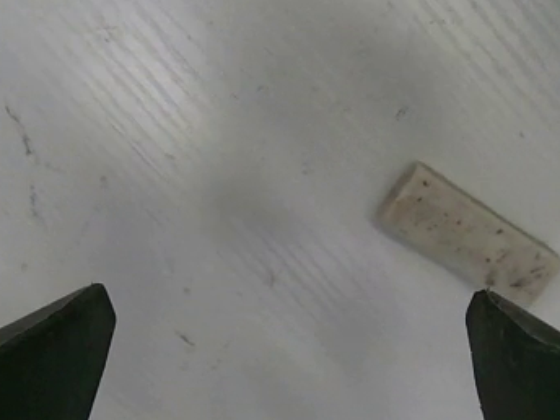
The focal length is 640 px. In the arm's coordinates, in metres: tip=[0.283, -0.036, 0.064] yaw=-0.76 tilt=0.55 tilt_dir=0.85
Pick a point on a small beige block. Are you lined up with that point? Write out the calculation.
Small beige block: at (464, 227)
Going straight down, the gripper lands at: (299, 228)
Gap right in the picture ≈ 0.049 m
Gap up in the picture ≈ 0.005 m
Picture right, in the arm's axes = (cos(yaw), sin(yaw)) = (cos(-0.76), sin(-0.76)) = (0.725, -0.689)
Picture up, in the arm's axes = (-sin(yaw), cos(yaw)) = (0.689, 0.725)
Move = gap right · picture right + gap up · picture up = 0.049 · (0.725, -0.689) + 0.005 · (0.689, 0.725) = (0.039, -0.030) m
Target = tip + move = (0.283, -0.036) + (0.039, -0.030) = (0.322, -0.066) m
Length of the move = √(0.039² + (-0.030)²) = 0.049 m
Lined up (within 0.02 m)? 0.049 ≥ 0.02, so no
